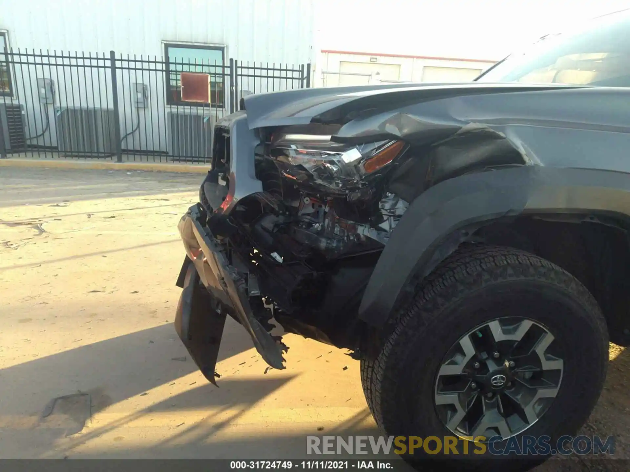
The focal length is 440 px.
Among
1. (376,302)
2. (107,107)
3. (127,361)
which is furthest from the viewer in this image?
(107,107)

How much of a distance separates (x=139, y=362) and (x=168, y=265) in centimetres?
162

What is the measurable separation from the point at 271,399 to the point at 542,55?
2.87 meters

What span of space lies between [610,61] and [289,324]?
229cm

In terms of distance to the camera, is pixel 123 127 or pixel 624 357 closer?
pixel 624 357

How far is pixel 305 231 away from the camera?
1.84 meters

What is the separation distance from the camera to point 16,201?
6594 millimetres

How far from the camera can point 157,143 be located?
1176 centimetres

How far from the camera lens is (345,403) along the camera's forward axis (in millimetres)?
2416

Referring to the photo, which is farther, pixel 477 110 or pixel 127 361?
pixel 127 361

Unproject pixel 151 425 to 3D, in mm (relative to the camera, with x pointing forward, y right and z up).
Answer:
(2201, -813, -943)

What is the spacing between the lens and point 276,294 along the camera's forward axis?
182 centimetres

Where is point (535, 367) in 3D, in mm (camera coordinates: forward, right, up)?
(1789, 891, -531)

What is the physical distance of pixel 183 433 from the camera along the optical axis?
215cm

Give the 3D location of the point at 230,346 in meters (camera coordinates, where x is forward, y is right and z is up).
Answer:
(2.94, -0.56, -0.73)

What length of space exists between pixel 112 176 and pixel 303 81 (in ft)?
15.6

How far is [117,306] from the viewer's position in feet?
11.1

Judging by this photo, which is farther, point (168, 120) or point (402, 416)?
point (168, 120)

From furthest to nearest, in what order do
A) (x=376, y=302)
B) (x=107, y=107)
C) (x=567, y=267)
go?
(x=107, y=107), (x=567, y=267), (x=376, y=302)

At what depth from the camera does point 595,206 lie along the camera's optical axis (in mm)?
1654

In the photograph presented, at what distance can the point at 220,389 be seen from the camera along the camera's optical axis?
8.18 feet

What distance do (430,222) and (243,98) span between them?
1178 mm

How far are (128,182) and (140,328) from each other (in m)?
6.29
